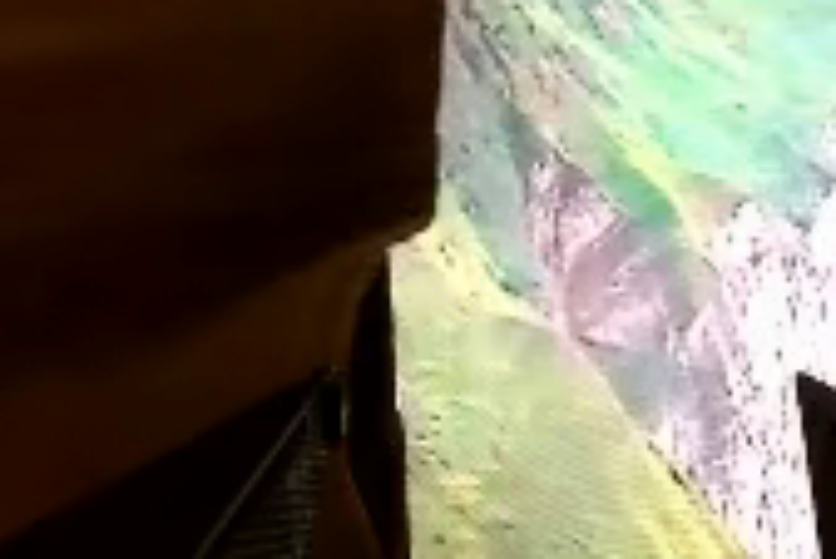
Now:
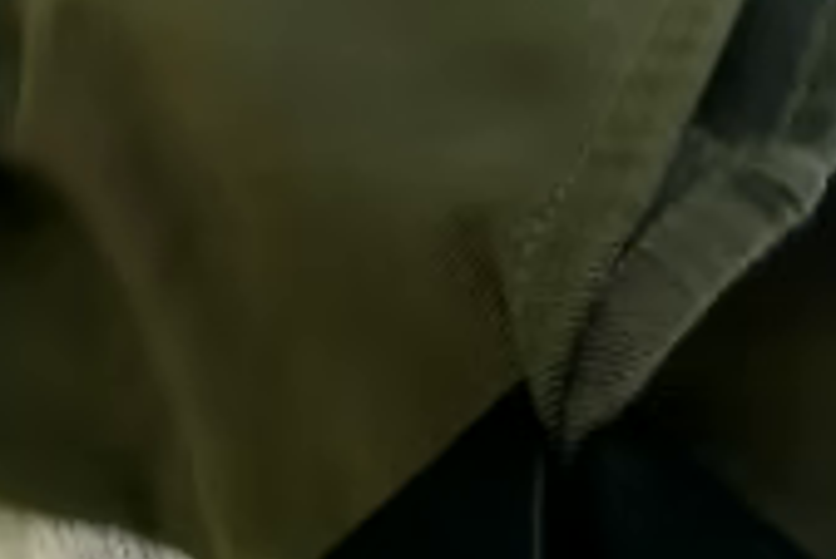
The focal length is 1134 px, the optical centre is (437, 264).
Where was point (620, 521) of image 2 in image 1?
on the gripper
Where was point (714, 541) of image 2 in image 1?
on the gripper
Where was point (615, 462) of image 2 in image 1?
on the gripper
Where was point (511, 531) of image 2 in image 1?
on the gripper
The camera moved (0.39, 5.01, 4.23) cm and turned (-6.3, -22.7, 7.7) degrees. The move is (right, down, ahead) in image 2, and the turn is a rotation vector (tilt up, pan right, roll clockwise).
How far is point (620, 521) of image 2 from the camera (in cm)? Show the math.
Match in image 1: it moves with the camera, so can't triangulate
Estimated depth ≈ 12.1 cm
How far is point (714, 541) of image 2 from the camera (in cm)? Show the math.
Match in image 1: it moves with the camera, so can't triangulate
Estimated depth ≈ 11.2 cm
